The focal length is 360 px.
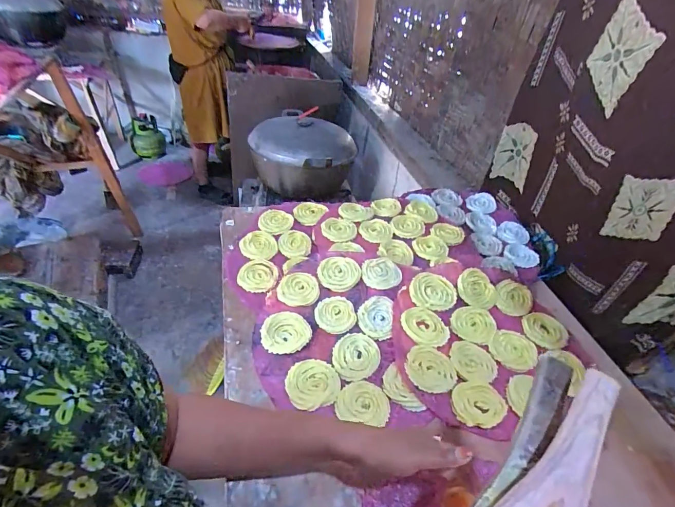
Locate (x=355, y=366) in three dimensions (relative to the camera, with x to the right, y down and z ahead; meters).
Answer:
(0.028, 0.177, 0.566)

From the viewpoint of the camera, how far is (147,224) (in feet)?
7.122

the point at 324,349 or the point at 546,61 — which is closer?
the point at 324,349

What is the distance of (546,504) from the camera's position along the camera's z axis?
0.806ft

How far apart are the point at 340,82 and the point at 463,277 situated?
5.686 ft

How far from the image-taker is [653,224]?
593 millimetres

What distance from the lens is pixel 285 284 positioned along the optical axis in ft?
2.164

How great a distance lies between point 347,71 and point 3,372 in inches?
108.78

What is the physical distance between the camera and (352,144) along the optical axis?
1564mm

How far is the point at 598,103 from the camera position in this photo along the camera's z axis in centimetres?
68.7

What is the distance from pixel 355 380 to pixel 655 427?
43.8cm

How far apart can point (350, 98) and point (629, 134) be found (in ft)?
5.507

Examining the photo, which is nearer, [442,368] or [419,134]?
[442,368]

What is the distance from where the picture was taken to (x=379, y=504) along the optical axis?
0.430 metres

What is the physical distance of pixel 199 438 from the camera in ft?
1.268

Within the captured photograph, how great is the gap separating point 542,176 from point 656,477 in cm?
59.7

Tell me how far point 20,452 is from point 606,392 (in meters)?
0.377

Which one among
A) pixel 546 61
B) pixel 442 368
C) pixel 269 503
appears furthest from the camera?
pixel 546 61

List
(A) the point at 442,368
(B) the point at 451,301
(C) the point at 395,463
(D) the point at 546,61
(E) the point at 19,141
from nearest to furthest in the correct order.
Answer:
1. (C) the point at 395,463
2. (A) the point at 442,368
3. (B) the point at 451,301
4. (D) the point at 546,61
5. (E) the point at 19,141

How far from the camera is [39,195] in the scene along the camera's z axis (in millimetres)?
1798

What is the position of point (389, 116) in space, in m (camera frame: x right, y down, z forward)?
(0.269, -0.714, 1.891)

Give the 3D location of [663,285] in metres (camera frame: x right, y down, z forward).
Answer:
(0.514, 0.051, 0.572)

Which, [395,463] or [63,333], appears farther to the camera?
[395,463]
